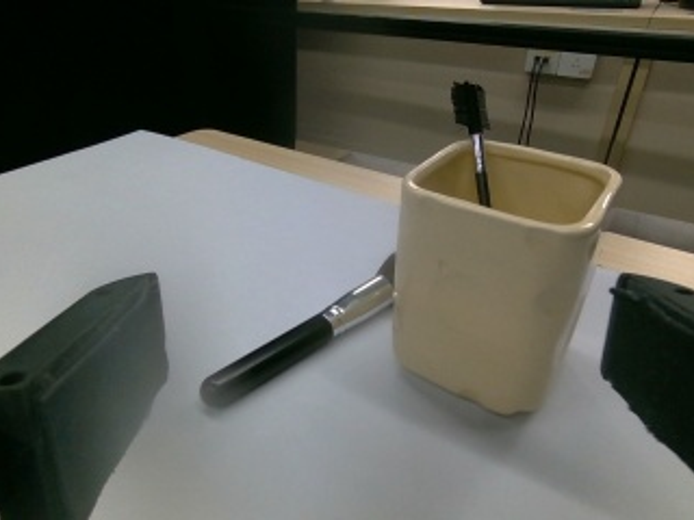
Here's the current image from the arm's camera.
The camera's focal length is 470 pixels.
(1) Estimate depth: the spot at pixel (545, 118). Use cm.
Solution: 134.5 cm, roughly.
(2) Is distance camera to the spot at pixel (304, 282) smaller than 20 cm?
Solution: No.
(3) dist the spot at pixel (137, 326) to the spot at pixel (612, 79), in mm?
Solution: I get 1443 mm.
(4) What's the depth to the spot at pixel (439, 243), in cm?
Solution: The depth is 20.0 cm.
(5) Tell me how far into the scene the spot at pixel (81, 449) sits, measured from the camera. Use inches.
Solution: Around 2.4 in.
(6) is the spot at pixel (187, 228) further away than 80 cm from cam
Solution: No.
